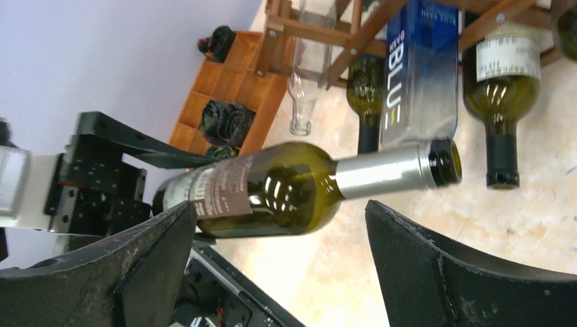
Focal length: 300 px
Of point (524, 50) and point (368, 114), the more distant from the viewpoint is point (368, 114).
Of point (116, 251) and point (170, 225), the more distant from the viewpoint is point (170, 225).
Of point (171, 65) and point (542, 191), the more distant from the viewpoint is point (171, 65).
